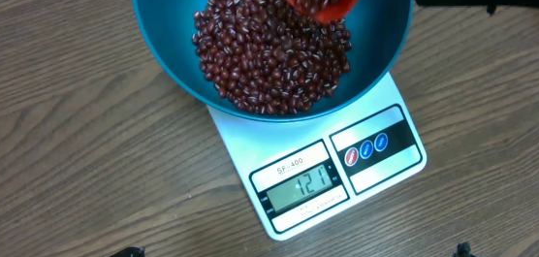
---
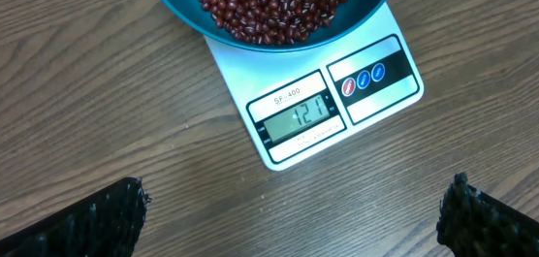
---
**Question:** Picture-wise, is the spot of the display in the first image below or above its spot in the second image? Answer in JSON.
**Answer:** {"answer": "below"}

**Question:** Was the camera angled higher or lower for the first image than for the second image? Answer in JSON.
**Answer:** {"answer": "higher"}

